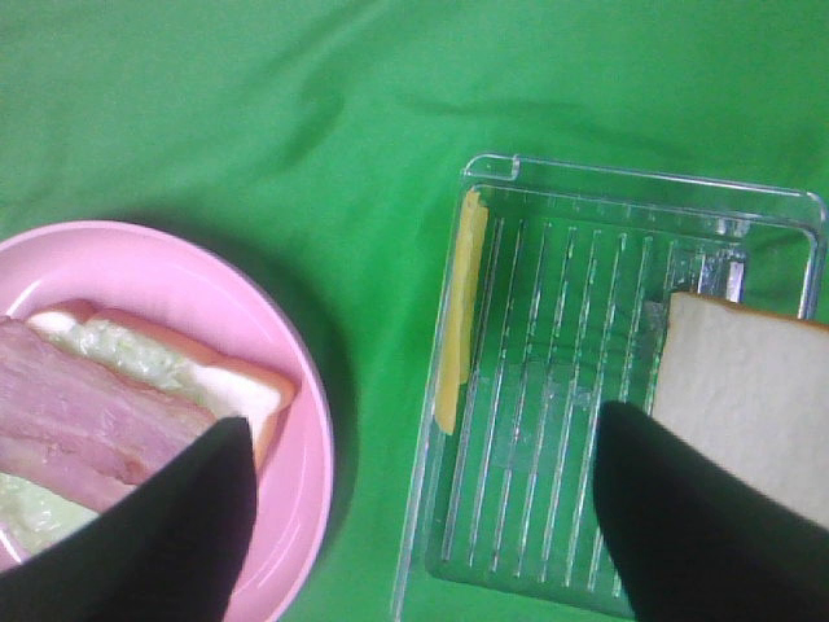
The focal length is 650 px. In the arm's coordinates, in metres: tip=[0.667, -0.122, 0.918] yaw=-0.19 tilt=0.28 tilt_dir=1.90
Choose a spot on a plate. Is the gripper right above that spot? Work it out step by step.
Plate: pixel (143, 271)
Spot straight below the gripper: (452, 337)
Gap right in the image: about -0.149 m
Gap up in the image: about 0.016 m
Image right, in the arm's axes = (cos(yaw), sin(yaw)) = (cos(-0.19), sin(-0.19)) = (0.982, -0.189)
Image up, in the arm's axes = (-sin(yaw), cos(yaw)) = (0.189, 0.982)
Move = gap right * image right + gap up * image up = -0.149 * (0.982, -0.189) + 0.016 * (0.189, 0.982) = (-0.143, 0.044) m
New position = tip + move = (0.667, -0.122) + (-0.143, 0.044) = (0.524, -0.078) m
Length of the move = sqrt((-0.143)^2 + 0.044^2) = 0.150 m
Lined up (within 0.02 m)? 0.150 >= 0.02, so no
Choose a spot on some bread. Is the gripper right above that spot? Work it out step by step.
Bread: pixel (744, 372)
Spot straight below the gripper: (452, 337)
Gap right in the image: about 0.102 m
Gap up in the image: about -0.010 m
Image right, in the arm's axes = (cos(yaw), sin(yaw)) = (cos(-0.19), sin(-0.19)) = (0.982, -0.189)
Image up, in the arm's axes = (-sin(yaw), cos(yaw)) = (0.189, 0.982)
Move = gap right * image right + gap up * image up = 0.102 * (0.982, -0.189) + (-0.010) * (0.189, 0.982) = (0.098, -0.029) m
New position = tip + move = (0.667, -0.122) + (0.098, -0.029) = (0.765, -0.151) m
Length of the move = sqrt(0.098^2 + (-0.029)^2) = 0.102 m
Lined up (within 0.02 m)? 0.102 >= 0.02, so no
